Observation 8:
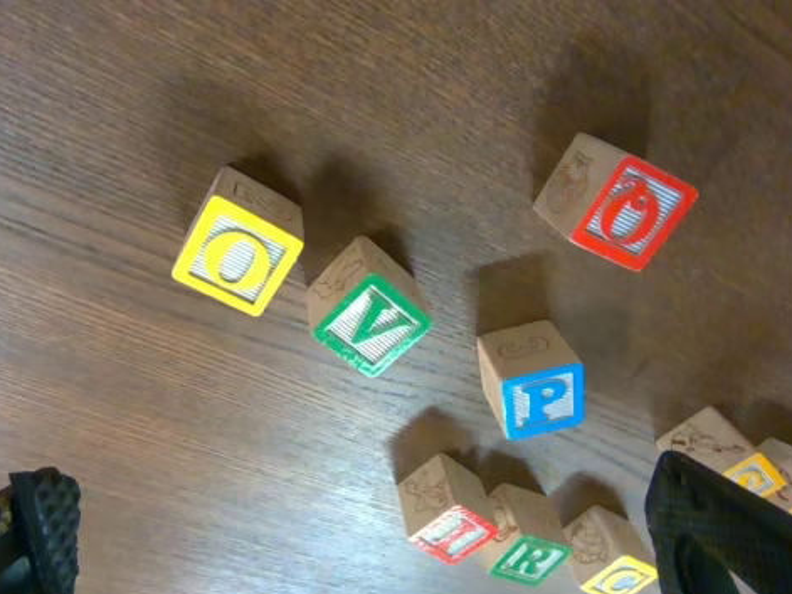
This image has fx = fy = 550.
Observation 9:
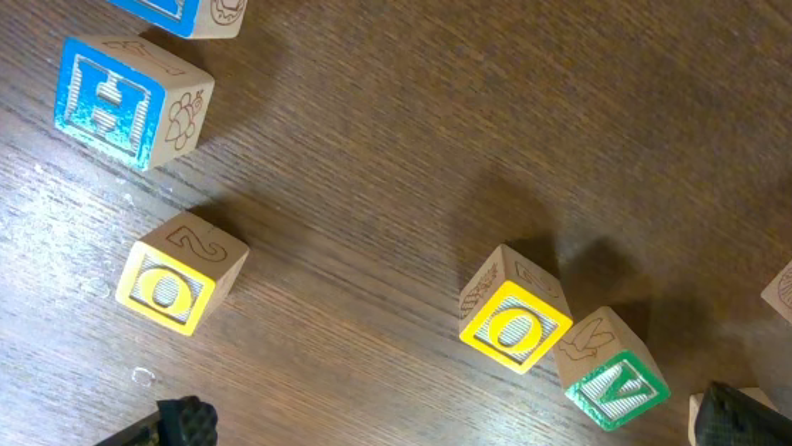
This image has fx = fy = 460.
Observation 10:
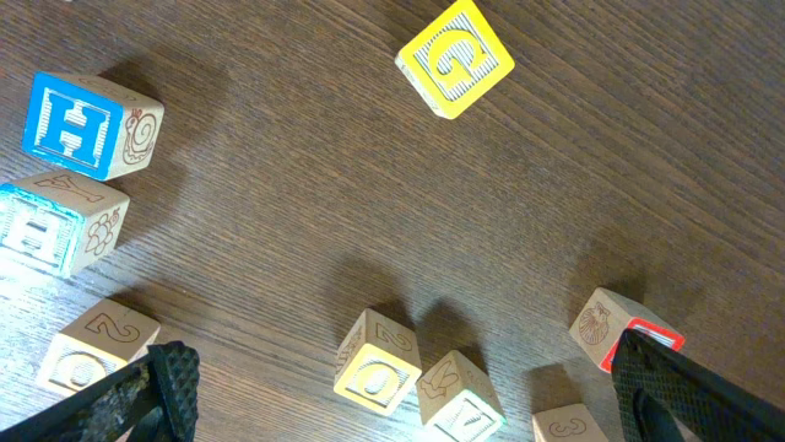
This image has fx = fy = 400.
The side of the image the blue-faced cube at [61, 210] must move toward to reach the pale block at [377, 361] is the right.
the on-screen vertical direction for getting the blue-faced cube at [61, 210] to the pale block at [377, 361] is down
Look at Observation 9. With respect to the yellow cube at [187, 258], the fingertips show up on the right side of the frame.
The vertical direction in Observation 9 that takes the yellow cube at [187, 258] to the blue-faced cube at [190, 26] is up.
